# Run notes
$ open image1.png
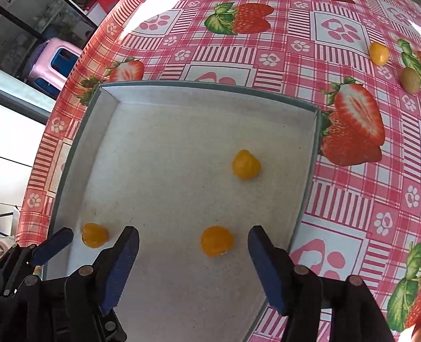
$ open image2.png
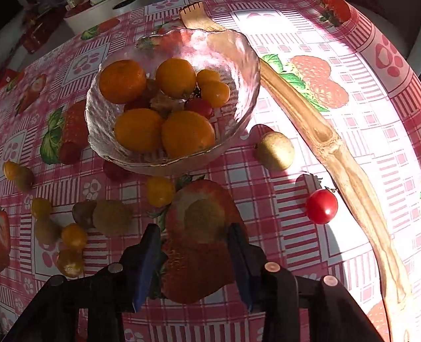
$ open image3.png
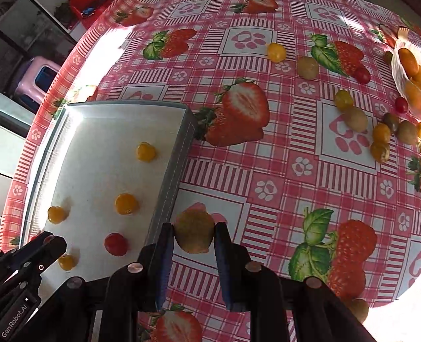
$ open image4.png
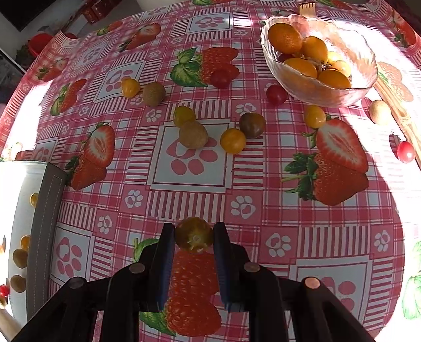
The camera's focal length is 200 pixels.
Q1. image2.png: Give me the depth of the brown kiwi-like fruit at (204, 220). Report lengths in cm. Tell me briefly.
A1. Close to 11.1 cm.

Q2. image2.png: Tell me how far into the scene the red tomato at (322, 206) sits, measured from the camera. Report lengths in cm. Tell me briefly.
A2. Maybe 10.9 cm.

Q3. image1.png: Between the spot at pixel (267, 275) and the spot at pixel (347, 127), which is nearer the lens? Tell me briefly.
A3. Looks like the spot at pixel (267, 275).

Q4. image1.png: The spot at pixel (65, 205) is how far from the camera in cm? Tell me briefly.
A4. Roughly 17.3 cm.

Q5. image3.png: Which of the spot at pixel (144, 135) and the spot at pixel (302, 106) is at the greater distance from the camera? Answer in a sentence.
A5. That would be the spot at pixel (144, 135).

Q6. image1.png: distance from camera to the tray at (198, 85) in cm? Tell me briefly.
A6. 14.4 cm or so.

